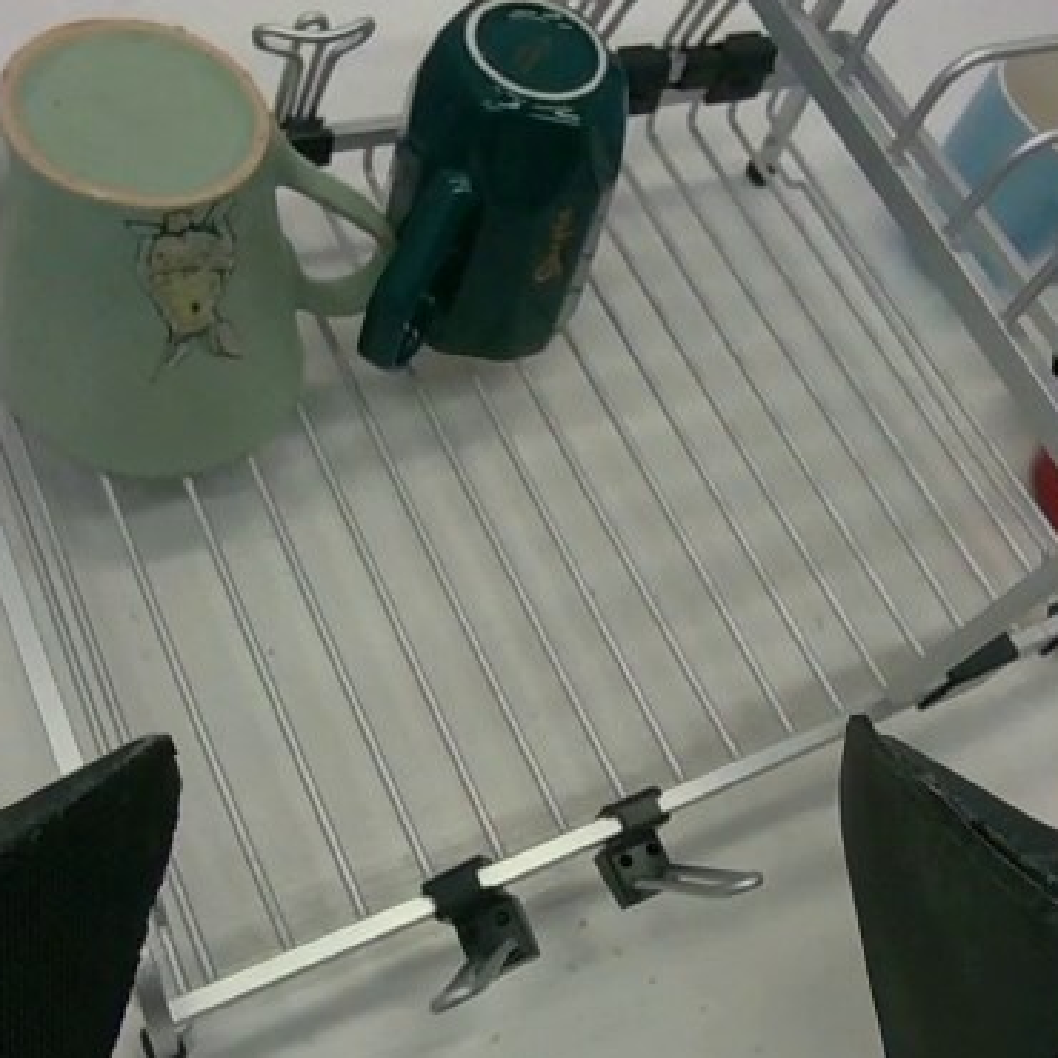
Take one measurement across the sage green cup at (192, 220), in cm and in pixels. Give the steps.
Real span ≈ 13.5 cm
Edges: (186, 474), (197, 39)
Apparent span = √((197 - 186)² + (474 - 39)²) = 435 px
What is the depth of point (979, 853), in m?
0.10
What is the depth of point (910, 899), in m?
0.12
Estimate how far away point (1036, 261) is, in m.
0.56
